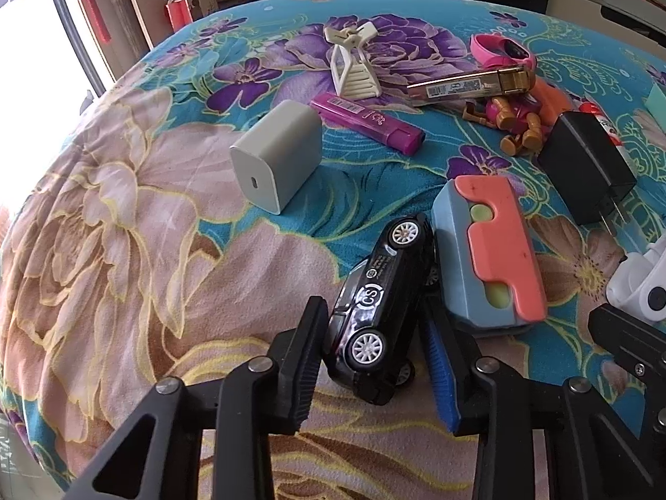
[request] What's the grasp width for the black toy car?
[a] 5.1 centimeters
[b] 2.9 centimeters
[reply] b
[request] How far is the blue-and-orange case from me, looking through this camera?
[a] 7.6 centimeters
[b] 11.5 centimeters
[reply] b
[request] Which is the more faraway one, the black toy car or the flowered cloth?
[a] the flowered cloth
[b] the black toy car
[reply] a
